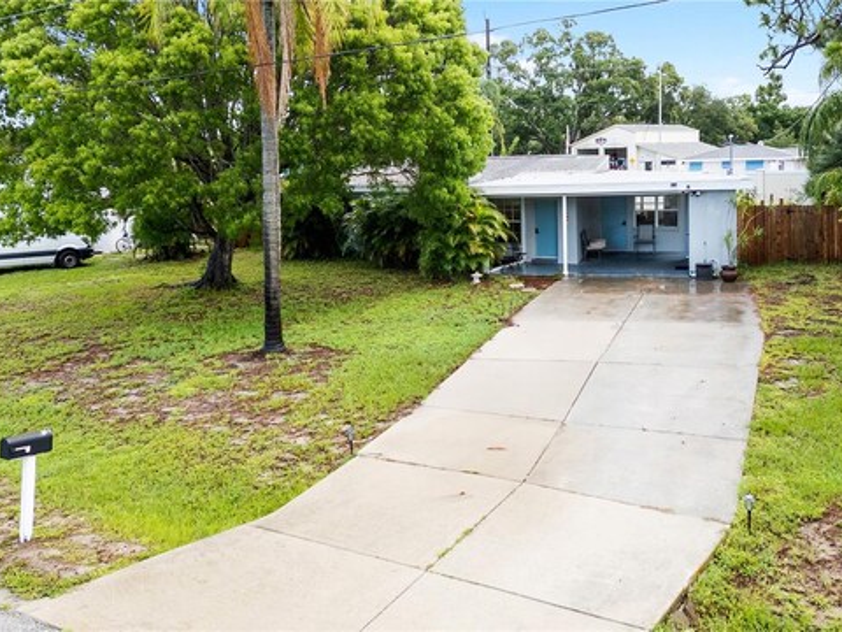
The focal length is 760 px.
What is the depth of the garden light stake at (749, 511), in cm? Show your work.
Edge pixels: (749, 492), (749, 534)
Real size: about 30.8 cm
Size in the image = 534 - 492 = 42 px
Distance = focal length * real size / size in the image = 760 * 30.8 / 42 = 557.3 cm
